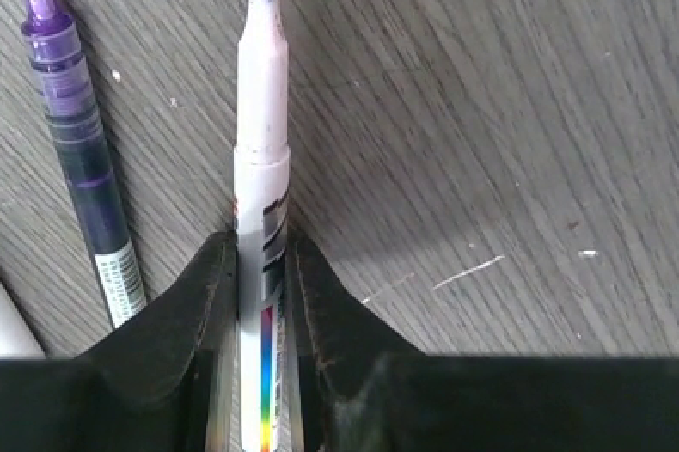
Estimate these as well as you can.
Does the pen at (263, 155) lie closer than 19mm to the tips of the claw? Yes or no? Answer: No
